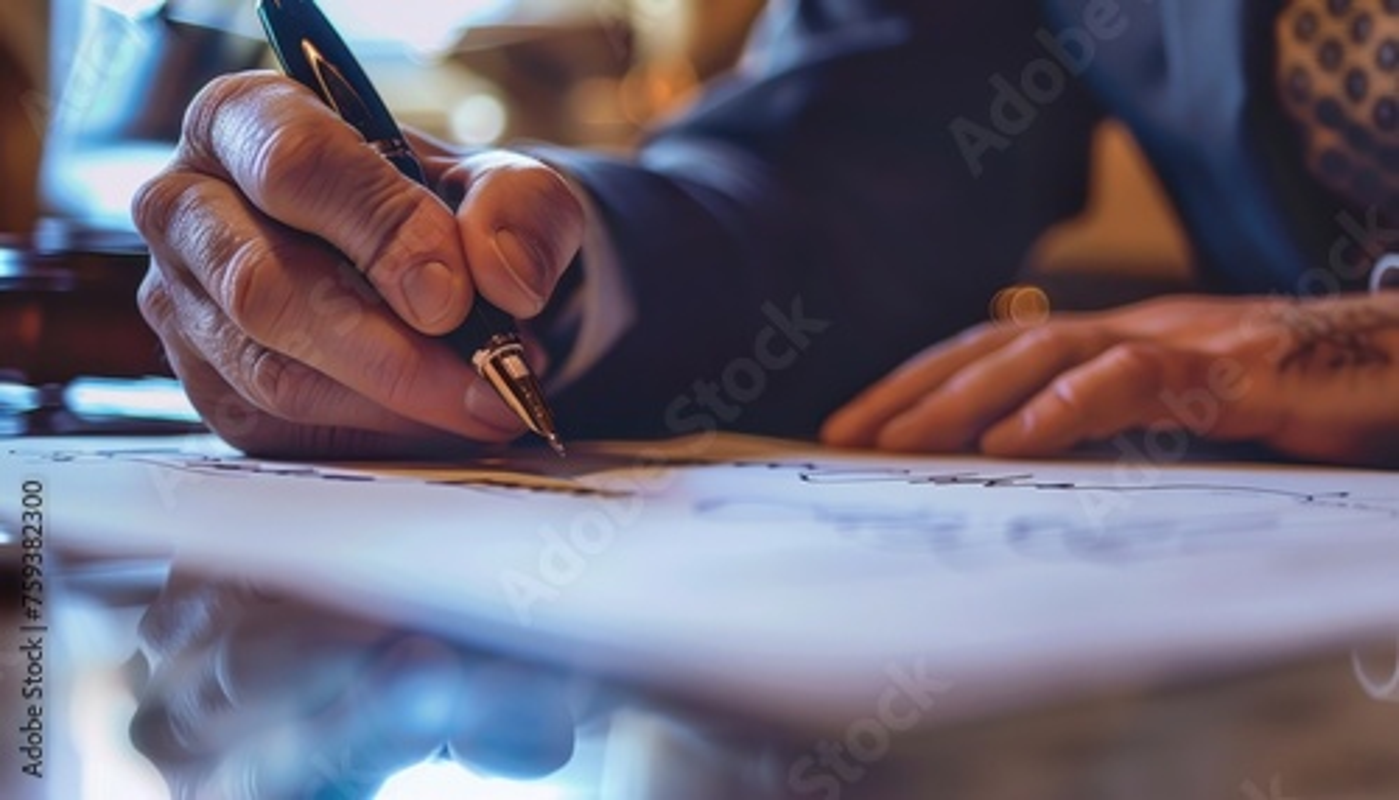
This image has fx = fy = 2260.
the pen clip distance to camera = 0.503 m.
